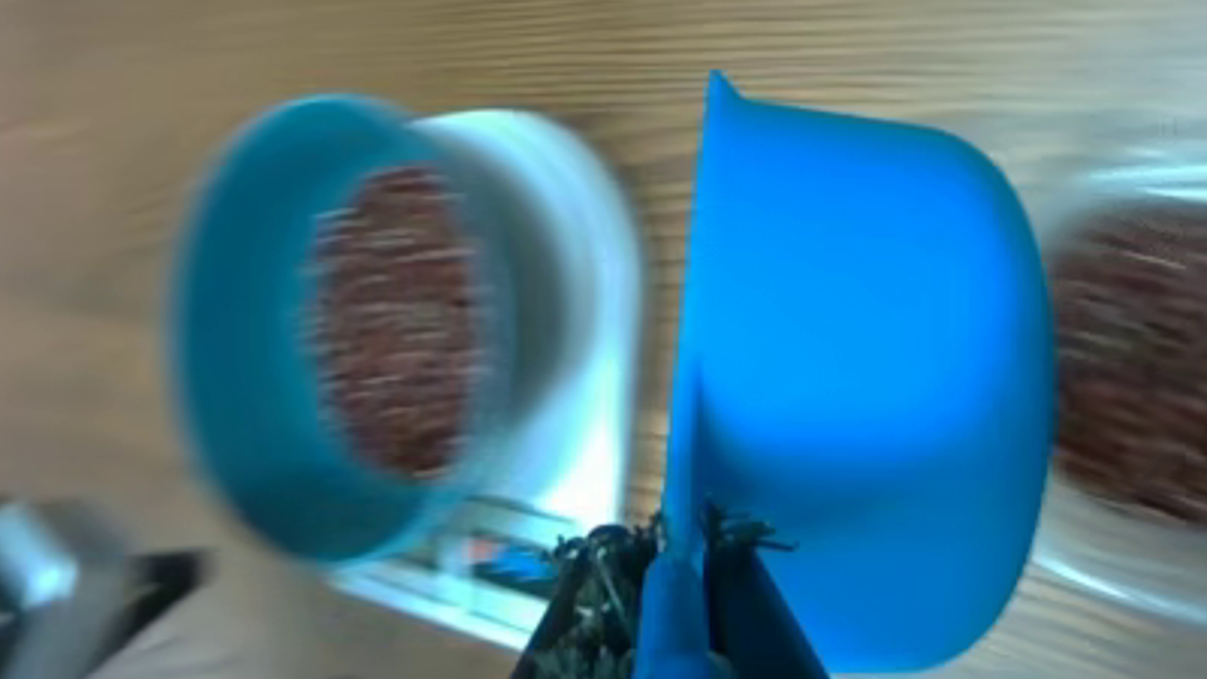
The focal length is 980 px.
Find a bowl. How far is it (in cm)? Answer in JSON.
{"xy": [336, 511], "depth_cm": 37.8}
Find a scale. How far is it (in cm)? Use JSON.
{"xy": [472, 583], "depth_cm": 41.7}
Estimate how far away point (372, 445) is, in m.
0.404
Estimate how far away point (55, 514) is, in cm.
28.5
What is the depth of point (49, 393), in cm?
59.6
